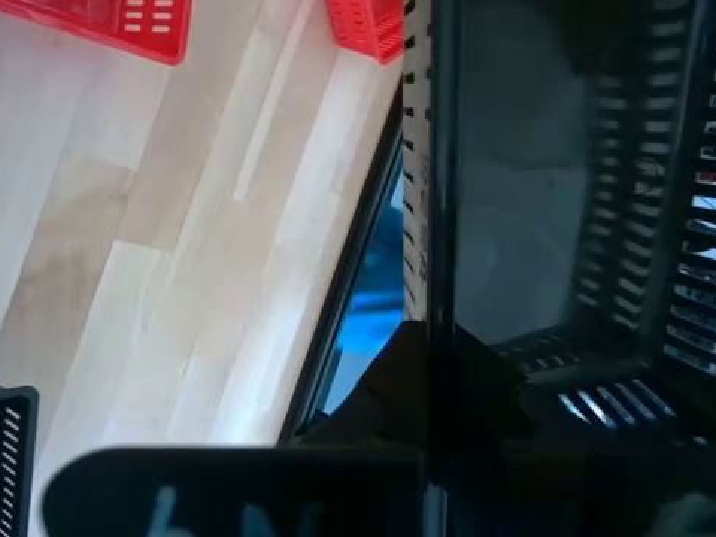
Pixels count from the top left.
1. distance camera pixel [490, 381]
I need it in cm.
The camera is 7.5 cm from pixel [490, 381].
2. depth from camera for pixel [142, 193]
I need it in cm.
The depth is 33.1 cm.
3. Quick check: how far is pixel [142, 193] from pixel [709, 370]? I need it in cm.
Approximately 33.9 cm.
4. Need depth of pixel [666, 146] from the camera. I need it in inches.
I'd estimate 8.0 in.
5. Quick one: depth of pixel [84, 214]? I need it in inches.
Around 12.0 in.
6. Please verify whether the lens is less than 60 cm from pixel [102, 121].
yes
